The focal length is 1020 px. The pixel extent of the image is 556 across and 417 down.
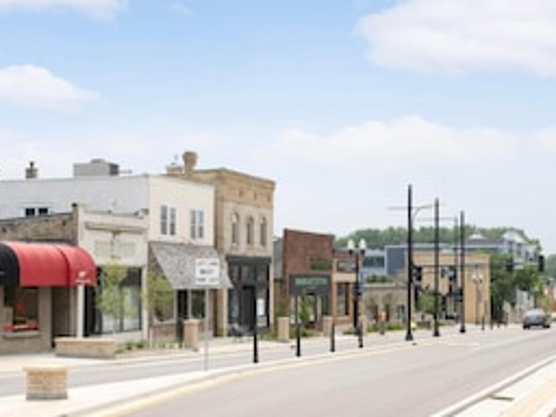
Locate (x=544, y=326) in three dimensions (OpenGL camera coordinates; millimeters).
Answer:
(20075, -8929, -75702)

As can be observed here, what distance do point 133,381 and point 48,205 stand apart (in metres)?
30.2

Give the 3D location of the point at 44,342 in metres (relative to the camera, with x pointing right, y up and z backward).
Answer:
(-9.25, -5.33, -41.05)

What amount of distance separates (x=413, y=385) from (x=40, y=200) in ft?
112

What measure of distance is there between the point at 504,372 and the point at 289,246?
37.0 meters

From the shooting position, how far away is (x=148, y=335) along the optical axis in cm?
4661

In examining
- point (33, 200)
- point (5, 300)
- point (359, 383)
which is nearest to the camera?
point (359, 383)

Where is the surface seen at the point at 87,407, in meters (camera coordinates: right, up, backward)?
(-3.41, -3.58, -18.48)

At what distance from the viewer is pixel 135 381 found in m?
25.0

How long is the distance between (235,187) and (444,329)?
23612 mm

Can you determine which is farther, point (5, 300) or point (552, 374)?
point (5, 300)

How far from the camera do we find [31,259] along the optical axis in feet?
129

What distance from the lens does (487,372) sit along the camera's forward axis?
28276 millimetres

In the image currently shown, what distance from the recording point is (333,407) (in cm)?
1946

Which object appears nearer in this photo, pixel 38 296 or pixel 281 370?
pixel 281 370

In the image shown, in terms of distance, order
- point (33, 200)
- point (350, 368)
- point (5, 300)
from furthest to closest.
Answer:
point (33, 200) > point (5, 300) > point (350, 368)

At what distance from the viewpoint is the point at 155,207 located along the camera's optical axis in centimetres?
4938

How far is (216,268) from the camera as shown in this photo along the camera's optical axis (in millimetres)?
31156

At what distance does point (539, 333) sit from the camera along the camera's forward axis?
2536 inches

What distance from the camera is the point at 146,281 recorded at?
47046 mm

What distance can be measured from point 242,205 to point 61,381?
37964mm

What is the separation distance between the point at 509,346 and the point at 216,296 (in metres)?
16.4
